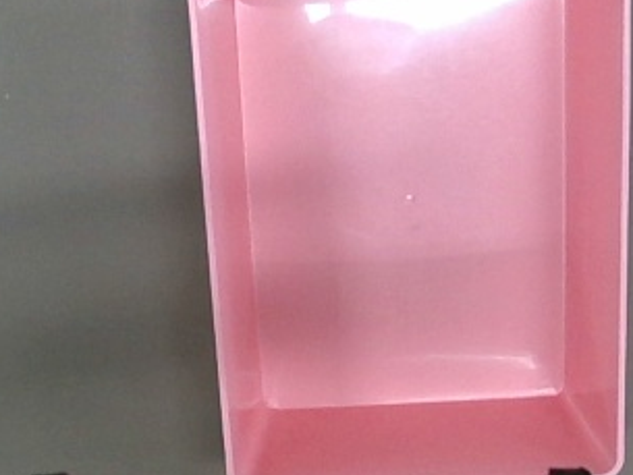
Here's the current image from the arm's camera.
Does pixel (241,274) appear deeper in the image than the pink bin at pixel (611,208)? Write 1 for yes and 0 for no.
1

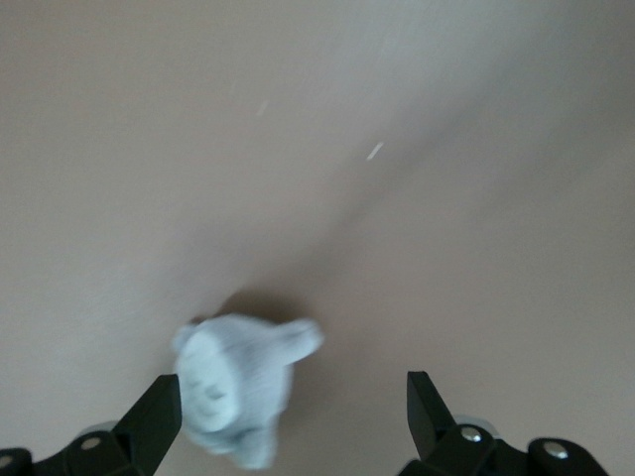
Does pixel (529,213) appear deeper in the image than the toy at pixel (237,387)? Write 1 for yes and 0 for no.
1

